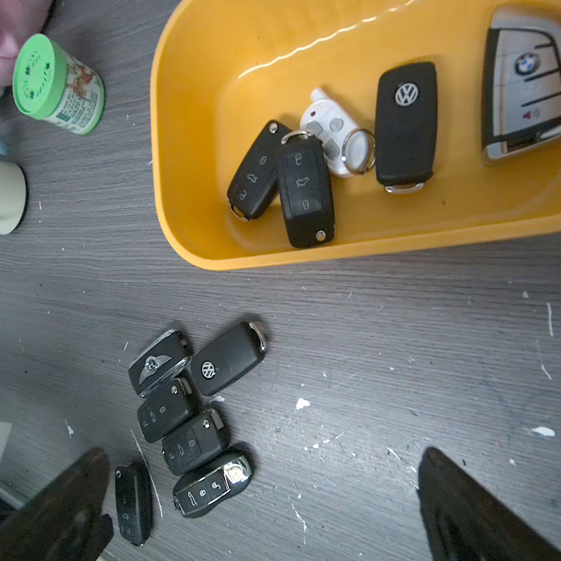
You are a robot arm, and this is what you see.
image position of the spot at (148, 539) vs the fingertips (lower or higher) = Lower.
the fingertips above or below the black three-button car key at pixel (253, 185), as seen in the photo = Below.
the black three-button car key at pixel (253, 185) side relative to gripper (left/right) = Left.
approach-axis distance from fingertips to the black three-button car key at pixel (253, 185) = 7 in.
